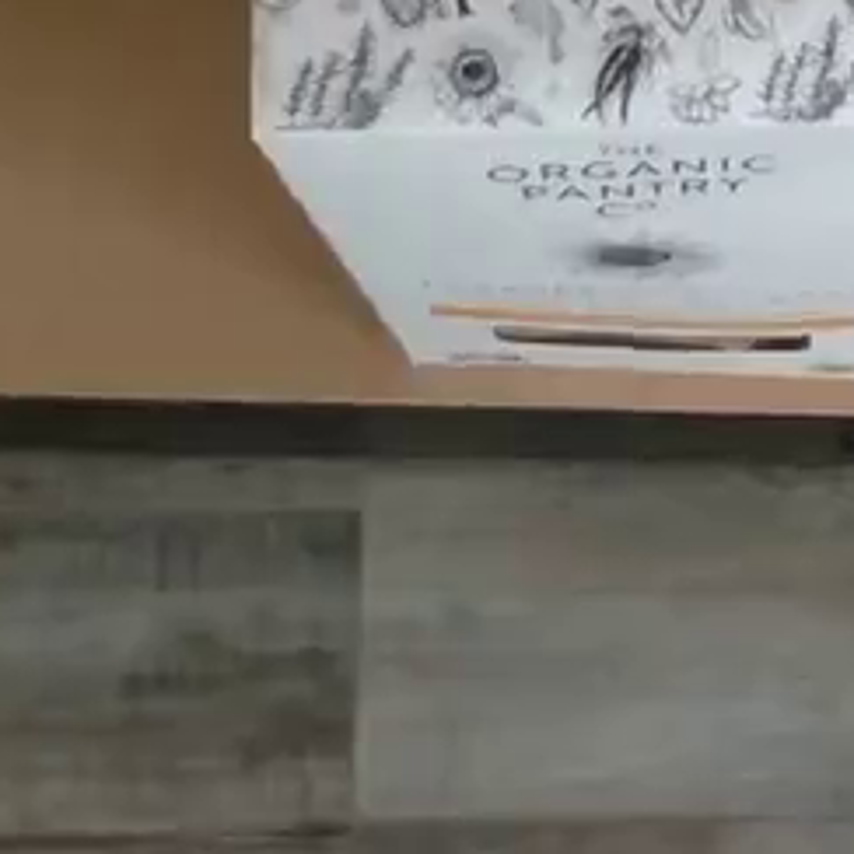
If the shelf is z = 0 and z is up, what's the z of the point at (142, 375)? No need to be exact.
0 centimeters.

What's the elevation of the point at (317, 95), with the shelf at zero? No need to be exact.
18 centimeters.

